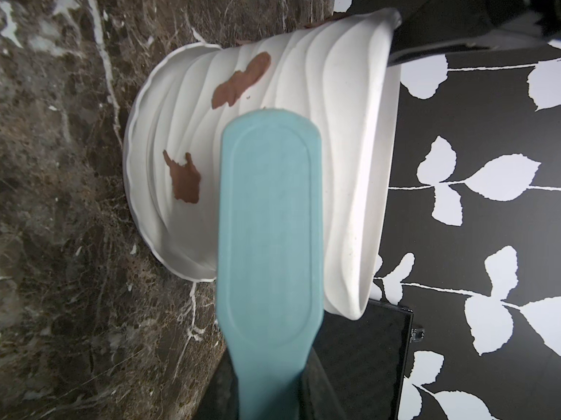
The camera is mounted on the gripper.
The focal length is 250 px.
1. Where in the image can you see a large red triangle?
I don't see the large red triangle anywhere in the frame.
2. What is the distance between the camera and the teal brush @ (x=271, y=215)?
3.0 inches
